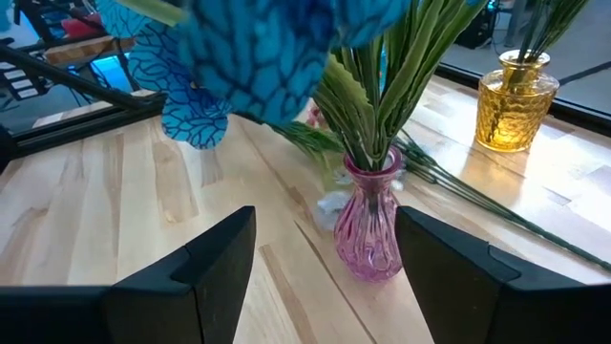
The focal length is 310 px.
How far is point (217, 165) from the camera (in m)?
0.423
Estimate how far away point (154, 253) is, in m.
0.311
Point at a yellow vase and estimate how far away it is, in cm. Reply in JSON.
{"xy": [518, 89], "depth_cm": 32.1}
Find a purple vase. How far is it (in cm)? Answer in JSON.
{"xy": [366, 242], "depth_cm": 21.6}
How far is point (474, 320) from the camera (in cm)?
6.7
